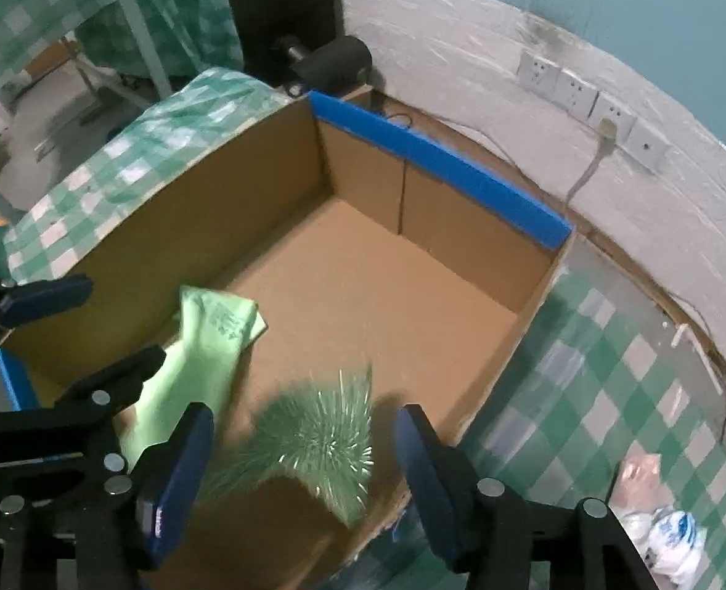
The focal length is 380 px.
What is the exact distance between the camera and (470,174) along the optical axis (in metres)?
0.228

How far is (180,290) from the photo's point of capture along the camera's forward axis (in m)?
0.280

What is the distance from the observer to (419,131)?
0.944 metres

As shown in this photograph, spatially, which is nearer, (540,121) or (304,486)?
(304,486)

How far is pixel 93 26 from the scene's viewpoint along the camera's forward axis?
455 mm

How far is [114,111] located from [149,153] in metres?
1.051

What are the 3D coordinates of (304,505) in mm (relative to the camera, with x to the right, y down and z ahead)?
(-35, 141, 225)

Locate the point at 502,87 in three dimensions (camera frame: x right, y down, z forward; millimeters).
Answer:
(319, -447, 704)

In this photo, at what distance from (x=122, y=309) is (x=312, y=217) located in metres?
0.186

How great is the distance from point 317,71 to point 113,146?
536 mm

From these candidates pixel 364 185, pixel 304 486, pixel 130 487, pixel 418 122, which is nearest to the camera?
pixel 130 487

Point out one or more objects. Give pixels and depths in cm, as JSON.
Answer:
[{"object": "lime-green cloth", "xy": [195, 362], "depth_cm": 25.3}]

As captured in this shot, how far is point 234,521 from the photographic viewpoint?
216 millimetres

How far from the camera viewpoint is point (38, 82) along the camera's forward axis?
4.655ft

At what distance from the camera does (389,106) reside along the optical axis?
0.968m

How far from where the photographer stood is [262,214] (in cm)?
31.5

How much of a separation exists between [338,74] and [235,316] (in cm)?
75.8

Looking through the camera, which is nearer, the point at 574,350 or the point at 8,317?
the point at 8,317
